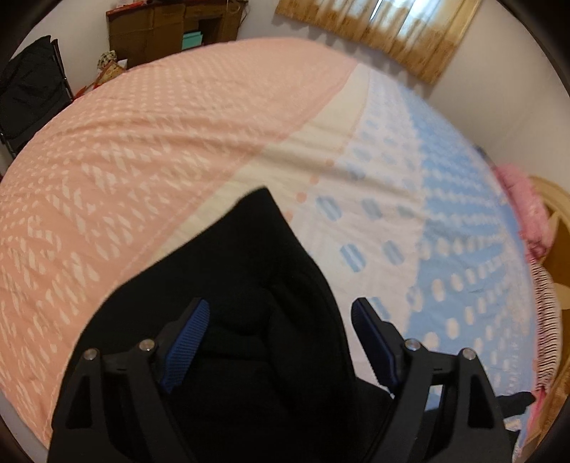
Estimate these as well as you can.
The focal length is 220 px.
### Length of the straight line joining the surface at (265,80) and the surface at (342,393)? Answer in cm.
45.2 cm

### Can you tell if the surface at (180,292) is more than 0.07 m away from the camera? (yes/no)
yes

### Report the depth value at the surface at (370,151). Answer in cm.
29.3 cm

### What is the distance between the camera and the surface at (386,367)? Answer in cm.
6.4 cm

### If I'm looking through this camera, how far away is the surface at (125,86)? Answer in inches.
8.5 in

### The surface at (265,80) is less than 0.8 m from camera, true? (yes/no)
yes

